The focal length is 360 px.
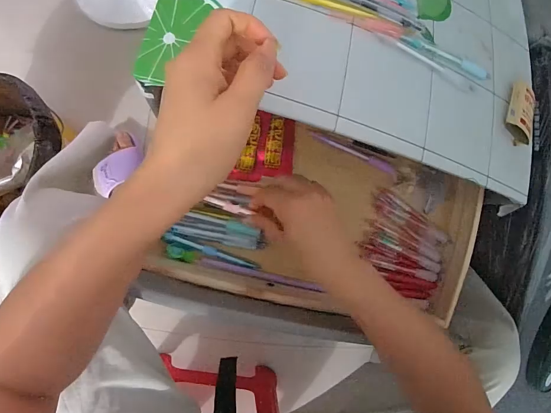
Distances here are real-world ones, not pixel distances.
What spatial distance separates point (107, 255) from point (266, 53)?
0.159 metres

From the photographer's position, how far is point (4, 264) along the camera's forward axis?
0.240m

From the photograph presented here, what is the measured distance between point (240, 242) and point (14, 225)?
9.89 inches

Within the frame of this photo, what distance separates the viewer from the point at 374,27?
0.327m

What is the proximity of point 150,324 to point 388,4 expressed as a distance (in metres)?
0.901

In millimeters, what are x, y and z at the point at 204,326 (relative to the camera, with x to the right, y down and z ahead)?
(-143, 262, 751)

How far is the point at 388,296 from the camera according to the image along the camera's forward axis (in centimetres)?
33.5

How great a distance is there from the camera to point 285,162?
442 mm

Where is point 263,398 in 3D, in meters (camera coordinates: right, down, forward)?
(-0.002, 0.391, 0.669)

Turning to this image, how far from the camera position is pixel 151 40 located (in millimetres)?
286

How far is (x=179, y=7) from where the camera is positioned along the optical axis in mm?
295

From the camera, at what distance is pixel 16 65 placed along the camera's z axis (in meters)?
0.659

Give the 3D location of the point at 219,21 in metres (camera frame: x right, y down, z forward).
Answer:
(-0.030, -0.115, 0.202)

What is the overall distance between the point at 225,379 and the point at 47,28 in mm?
857

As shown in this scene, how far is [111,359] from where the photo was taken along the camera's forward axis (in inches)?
11.23

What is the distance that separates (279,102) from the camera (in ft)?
1.022
